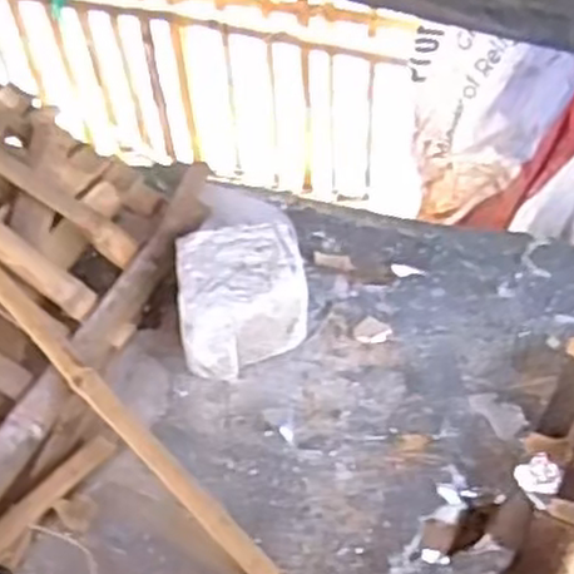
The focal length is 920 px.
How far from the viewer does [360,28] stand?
1627 millimetres

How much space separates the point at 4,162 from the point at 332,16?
89.6 centimetres

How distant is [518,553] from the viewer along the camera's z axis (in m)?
0.703

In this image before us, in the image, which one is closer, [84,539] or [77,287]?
[84,539]

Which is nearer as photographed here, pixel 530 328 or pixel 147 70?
pixel 530 328

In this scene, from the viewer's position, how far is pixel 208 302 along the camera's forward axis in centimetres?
79.8

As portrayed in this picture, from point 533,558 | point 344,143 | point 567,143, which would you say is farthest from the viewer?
point 344,143

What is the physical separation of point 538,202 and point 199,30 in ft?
2.444

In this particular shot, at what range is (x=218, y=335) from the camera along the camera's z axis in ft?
2.621

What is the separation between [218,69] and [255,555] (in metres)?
1.313

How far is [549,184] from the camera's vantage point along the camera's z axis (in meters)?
1.392

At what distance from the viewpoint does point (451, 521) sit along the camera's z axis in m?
0.725

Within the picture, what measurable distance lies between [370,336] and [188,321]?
0.178 metres

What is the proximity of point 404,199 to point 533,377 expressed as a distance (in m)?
1.051

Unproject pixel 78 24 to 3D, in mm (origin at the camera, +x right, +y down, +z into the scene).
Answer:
(-428, -539, 1869)

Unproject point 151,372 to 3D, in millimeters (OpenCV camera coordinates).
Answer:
(-126, 79, 842)

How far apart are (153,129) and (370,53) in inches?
22.20

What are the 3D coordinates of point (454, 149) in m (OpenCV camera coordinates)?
(0.273, -0.224, 1.520)

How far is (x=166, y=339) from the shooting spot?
882 millimetres

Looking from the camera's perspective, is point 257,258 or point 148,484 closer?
point 148,484

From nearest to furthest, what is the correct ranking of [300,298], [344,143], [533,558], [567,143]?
[533,558]
[300,298]
[567,143]
[344,143]

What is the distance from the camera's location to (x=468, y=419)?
0.791m

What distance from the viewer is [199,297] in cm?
80.3
